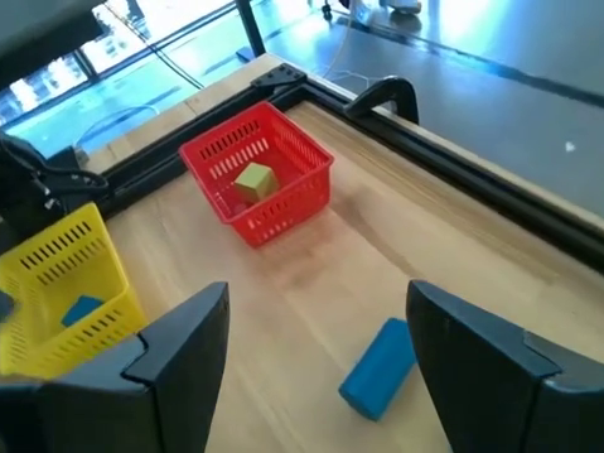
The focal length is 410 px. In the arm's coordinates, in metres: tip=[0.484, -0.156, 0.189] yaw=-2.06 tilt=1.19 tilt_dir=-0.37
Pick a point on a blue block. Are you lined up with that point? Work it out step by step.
Blue block: pixel (378, 366)
Going straight down, the gripper lands: below the picture
Error right in the picture: about 0.001 m
Error up in the picture: about 0.062 m
Picture right, in the arm's axes = (cos(yaw), sin(yaw)) = (cos(-2.06), sin(-2.06)) = (-0.470, -0.883)
Picture up, in the arm's axes = (-sin(yaw), cos(yaw)) = (0.883, -0.470)
Move = error right * picture right + error up * picture up = 0.001 * (-0.470, -0.883) + 0.062 * (0.883, -0.470) = (0.054, -0.030) m
Target = tip + move = (0.484, -0.156) + (0.054, -0.030) = (0.538, -0.186) m
Distance to move = sqrt(0.054^2 + (-0.030)^2) = 0.062 m
Lined up (within 0.02 m)? 0.062 >= 0.02, so no
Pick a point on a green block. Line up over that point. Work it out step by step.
Green block: pixel (255, 181)
Going straight down, the gripper lands: below the picture
Error right in the picture: about -0.088 m
Error up in the picture: about 0.269 m
Picture right, in the arm's axes = (cos(yaw), sin(yaw)) = (cos(-2.06), sin(-2.06)) = (-0.470, -0.883)
Picture up, in the arm's axes = (-sin(yaw), cos(yaw)) = (0.883, -0.470)
Move = error right * picture right + error up * picture up = -0.088 * (-0.470, -0.883) + 0.269 * (0.883, -0.470) = (0.279, -0.049) m
Target = tip + move = (0.484, -0.156) + (0.279, -0.049) = (0.763, -0.205) m
Distance to move = sqrt(0.279^2 + (-0.049)^2) = 0.283 m
Lined up before the move (within 0.02 m)? 0.283 >= 0.02, so no
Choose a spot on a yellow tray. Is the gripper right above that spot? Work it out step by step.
Yellow tray: pixel (62, 290)
Going straight down, the gripper lands: below the picture
Error right in the picture: about -0.313 m
Error up in the picture: about 0.201 m
Picture right, in the arm's axes = (cos(yaw), sin(yaw)) = (cos(-2.06), sin(-2.06)) = (-0.470, -0.883)
Picture up, in the arm's axes = (-sin(yaw), cos(yaw)) = (0.883, -0.470)
Move = error right * picture right + error up * picture up = -0.313 * (-0.470, -0.883) + 0.201 * (0.883, -0.470) = (0.325, 0.182) m
Target = tip + move = (0.484, -0.156) + (0.325, 0.182) = (0.809, 0.026) m
Distance to move = sqrt(0.325^2 + 0.182^2) = 0.372 m
Lined up (within 0.02 m)? 0.372 >= 0.02, so no
